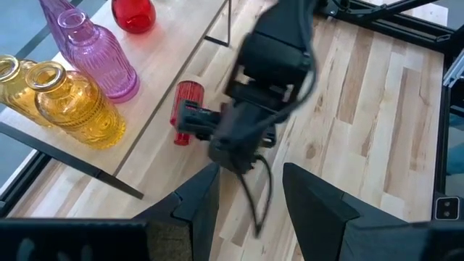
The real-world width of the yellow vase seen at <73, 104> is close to 0.059 metres.
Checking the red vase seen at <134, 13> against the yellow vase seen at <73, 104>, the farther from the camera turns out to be the red vase.
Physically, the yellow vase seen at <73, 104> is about 0.128 metres in length.
